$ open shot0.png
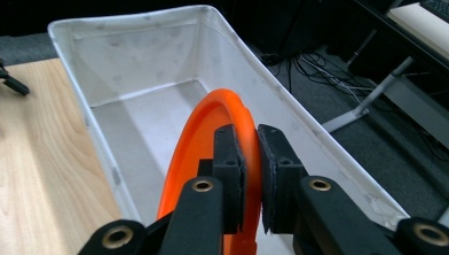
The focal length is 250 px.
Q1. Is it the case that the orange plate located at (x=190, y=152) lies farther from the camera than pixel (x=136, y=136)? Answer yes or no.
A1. no

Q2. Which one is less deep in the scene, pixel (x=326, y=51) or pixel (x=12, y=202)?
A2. pixel (x=12, y=202)

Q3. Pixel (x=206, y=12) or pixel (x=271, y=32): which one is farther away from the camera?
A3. pixel (x=271, y=32)

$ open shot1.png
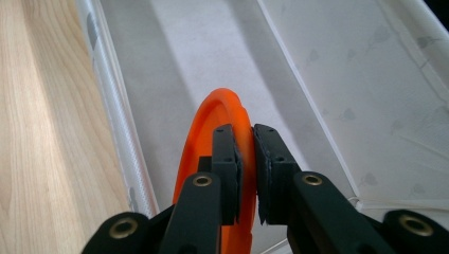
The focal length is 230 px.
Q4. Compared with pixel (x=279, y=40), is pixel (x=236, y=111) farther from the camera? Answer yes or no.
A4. no

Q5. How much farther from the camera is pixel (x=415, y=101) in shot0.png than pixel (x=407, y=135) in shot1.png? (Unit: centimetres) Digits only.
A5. 111.3

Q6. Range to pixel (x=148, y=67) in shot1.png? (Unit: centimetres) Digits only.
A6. 33.1

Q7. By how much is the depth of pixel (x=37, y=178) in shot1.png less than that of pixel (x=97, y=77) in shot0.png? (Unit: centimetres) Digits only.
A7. 19.5

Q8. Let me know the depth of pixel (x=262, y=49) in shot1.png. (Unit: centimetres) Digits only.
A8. 38.1

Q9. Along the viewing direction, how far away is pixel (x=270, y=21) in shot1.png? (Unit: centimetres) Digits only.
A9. 39.9

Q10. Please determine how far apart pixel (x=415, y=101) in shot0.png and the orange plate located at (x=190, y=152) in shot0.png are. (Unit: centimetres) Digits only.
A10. 159.4

